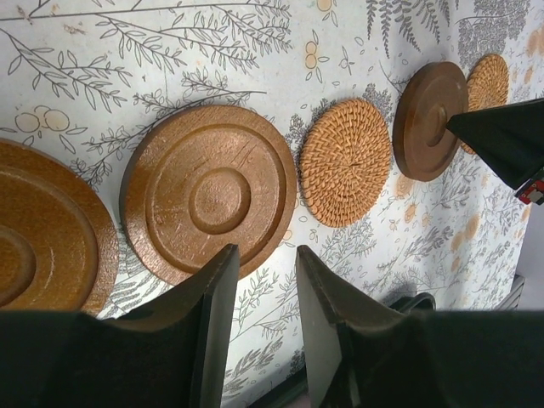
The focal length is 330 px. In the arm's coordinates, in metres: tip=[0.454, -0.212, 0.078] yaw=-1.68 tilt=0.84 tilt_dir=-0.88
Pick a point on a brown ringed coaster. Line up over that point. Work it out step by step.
Brown ringed coaster: at (59, 252)
Spot straight below the gripper: (206, 216)
Error right in the image ≈ -0.074 m
Error up in the image ≈ -0.001 m
Image right, in the arm's axes = (cos(yaw), sin(yaw)) = (cos(-1.68), sin(-1.68)) = (-0.109, -0.994)
Image up, in the arm's axes = (-sin(yaw), cos(yaw)) = (0.994, -0.109)
Move = error right * image right + error up * image up = -0.074 * (-0.109, -0.994) + (-0.001) * (0.994, -0.109) = (0.007, 0.074) m
Target = tip + move = (0.454, -0.212) + (0.007, 0.074) = (0.461, -0.138) m
Distance to move = sqrt(0.007^2 + 0.074^2) = 0.074 m
Lined up before moving (within 0.02 m)? 0.074 >= 0.02, so no
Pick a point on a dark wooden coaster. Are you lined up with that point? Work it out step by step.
Dark wooden coaster: at (435, 95)
Spot straight below the gripper: (206, 216)
Error right in the image ≈ 0.225 m
Error up in the image ≈ 0.070 m
Image right, in the arm's axes = (cos(yaw), sin(yaw)) = (cos(-1.68), sin(-1.68)) = (-0.109, -0.994)
Image up, in the arm's axes = (-sin(yaw), cos(yaw)) = (0.994, -0.109)
Move = error right * image right + error up * image up = 0.225 * (-0.109, -0.994) + 0.070 * (0.994, -0.109) = (0.045, -0.231) m
Target = tip + move = (0.454, -0.212) + (0.045, -0.231) = (0.499, -0.443) m
Distance to move = sqrt(0.045^2 + (-0.231)^2) = 0.235 m
Lined up (within 0.02 m)? 0.235 >= 0.02, so no
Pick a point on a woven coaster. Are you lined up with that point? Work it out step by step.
Woven coaster: at (488, 80)
Spot straight below the gripper: (206, 216)
Error right in the image ≈ 0.335 m
Error up in the image ≈ 0.087 m
Image right, in the arm's axes = (cos(yaw), sin(yaw)) = (cos(-1.68), sin(-1.68)) = (-0.109, -0.994)
Image up, in the arm's axes = (-sin(yaw), cos(yaw)) = (0.994, -0.109)
Move = error right * image right + error up * image up = 0.335 * (-0.109, -0.994) + 0.087 * (0.994, -0.109) = (0.050, -0.342) m
Target = tip + move = (0.454, -0.212) + (0.050, -0.342) = (0.504, -0.554) m
Distance to move = sqrt(0.050^2 + (-0.342)^2) = 0.346 m
Lined up (within 0.02 m)? 0.346 >= 0.02, so no
